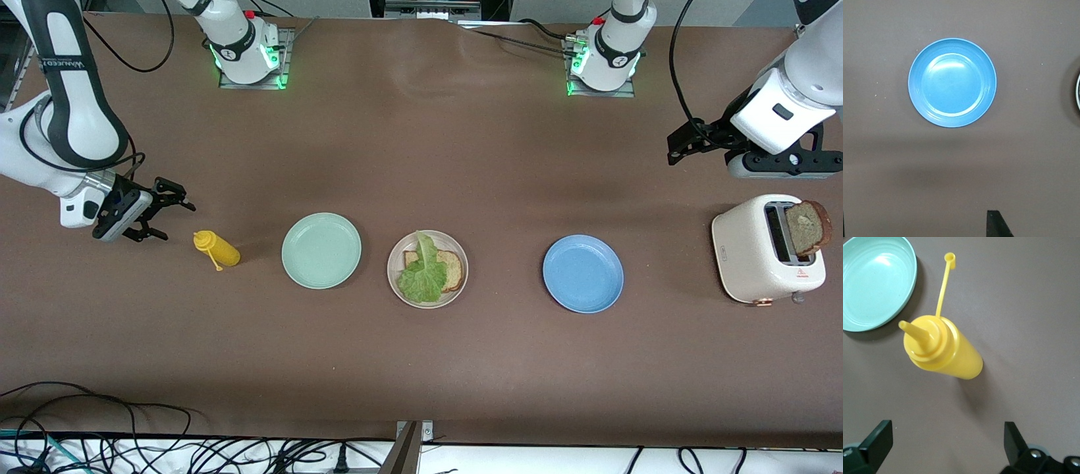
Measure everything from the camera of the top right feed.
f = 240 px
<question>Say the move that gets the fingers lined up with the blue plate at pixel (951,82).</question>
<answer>Right by 5.6 centimetres / up by 12.2 centimetres.</answer>
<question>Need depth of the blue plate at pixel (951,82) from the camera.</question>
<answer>Approx. 56.1 centimetres.</answer>
